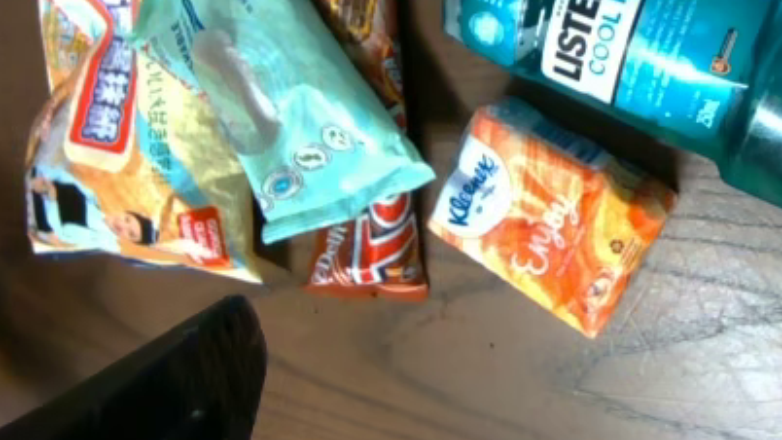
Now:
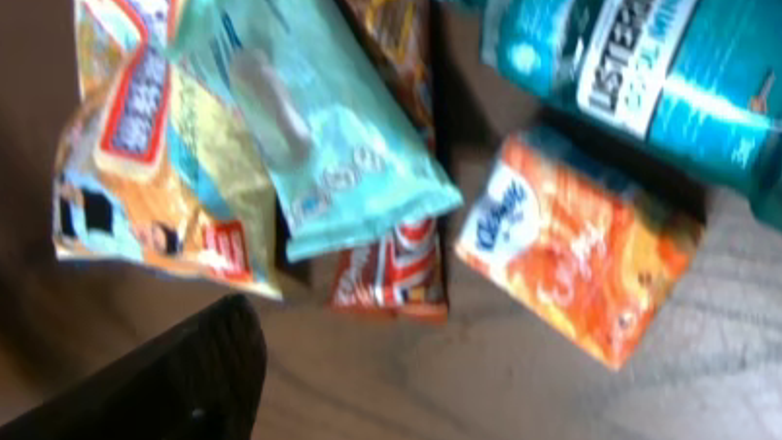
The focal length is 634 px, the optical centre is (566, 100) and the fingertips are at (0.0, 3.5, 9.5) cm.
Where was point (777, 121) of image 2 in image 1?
[740, 81]
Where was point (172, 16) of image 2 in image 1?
[135, 2]
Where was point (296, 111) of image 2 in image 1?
[262, 93]
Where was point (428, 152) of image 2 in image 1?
[399, 129]
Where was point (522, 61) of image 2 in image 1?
[485, 31]
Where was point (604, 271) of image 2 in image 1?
[577, 241]
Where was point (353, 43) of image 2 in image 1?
[316, 21]
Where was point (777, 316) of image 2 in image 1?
[752, 278]
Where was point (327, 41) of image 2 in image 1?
[290, 20]
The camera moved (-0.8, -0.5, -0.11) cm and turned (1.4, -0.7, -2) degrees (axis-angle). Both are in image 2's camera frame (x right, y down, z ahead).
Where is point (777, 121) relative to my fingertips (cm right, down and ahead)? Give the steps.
Match in image 1: (740, 81)
Lens distortion: small
Corrected for the turn = (740, 81) rotated by (-1.4, 0.7, 2) degrees = (749, 103)
Shift in x = 749 - 777 = -28 px
Pixels from centre = 749 - 566 = 183 px
Depth = (focal length * move right - pixels from centre * move ahead) / shift = (634 * (-0.8) - 183 * (-0.11)) / (-28) = (-507.2 - (-20.13)) / (-28) = -487.07 / (-28) = 17.4 cm
Right of the camera = (x - centre x) * depth / focal length = (777 - 566) * 17.4 / 634 = 5.8 cm
Down from the camera = (y - centre y) * depth / focal length = (121 - 100) * 17.4 / 634 = 0.6 cm
From the fingertips = (right, down, depth) - fingertips = (5.8, 0.6, 17.4) - (0.0, 3.5, 9.5) = (5.8, -2.9, 7.9) cm
Between the fingers? no
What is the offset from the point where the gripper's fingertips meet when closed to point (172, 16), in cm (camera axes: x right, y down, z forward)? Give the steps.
Match in image 1: (135, 2)
Lens distortion: small
Corrected for the turn = (135, 2) rotated by (-1.4, 0.7, 2) degrees = (151, 4)
Shift in x = 151 - 172 = -21 px
Pixels from centre = 151 - 566 = -415 px
Depth = (focal length * move right - pixels from centre * move ahead) / shift = (634 * (-0.8) - (-415) * (-0.11)) / (-21) = (-507.2 - 45.65) / (-21) = -552.85 / (-21) = 26.3 cm
Right of the camera ~ -16.5 cm
Down from the camera ~ -3.5 cm
From the fingertips = (right, down, depth) - fingertips = (-16.5, -3.5, 26.3) - (0.0, 3.5, 9.5) = (-16.5, -7.0, 16.8) cm
Between the fingers? no
